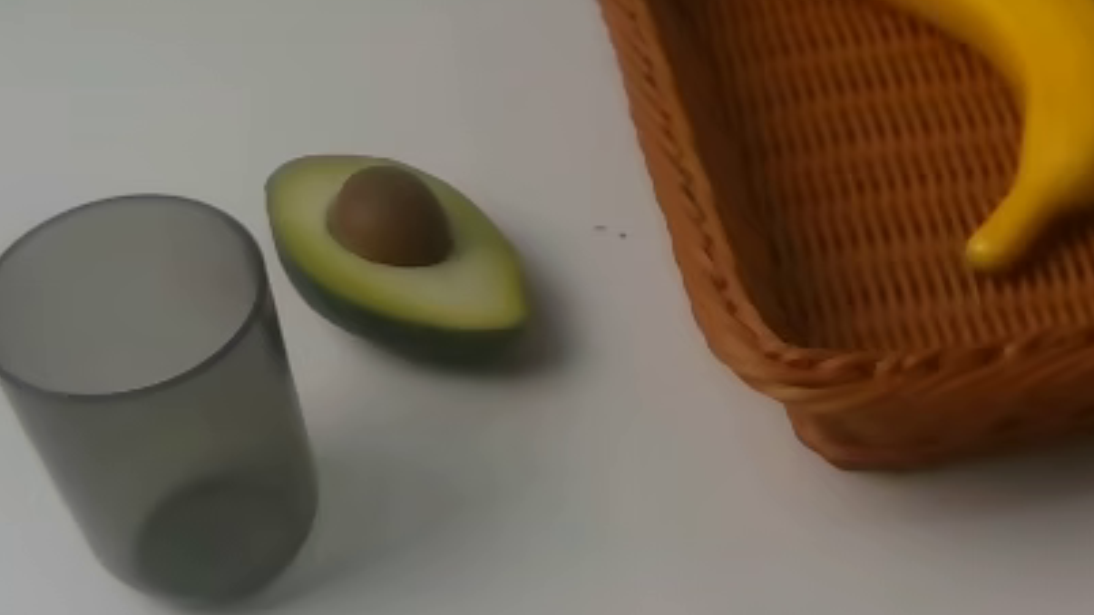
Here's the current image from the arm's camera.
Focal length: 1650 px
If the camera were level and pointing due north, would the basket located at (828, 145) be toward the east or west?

east

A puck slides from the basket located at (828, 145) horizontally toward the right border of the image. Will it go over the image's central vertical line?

no

